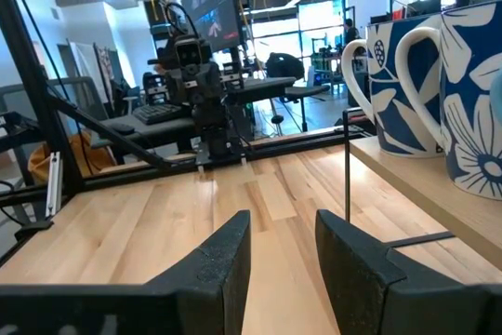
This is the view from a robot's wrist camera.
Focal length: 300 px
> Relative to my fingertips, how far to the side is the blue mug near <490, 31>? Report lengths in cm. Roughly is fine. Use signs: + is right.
10
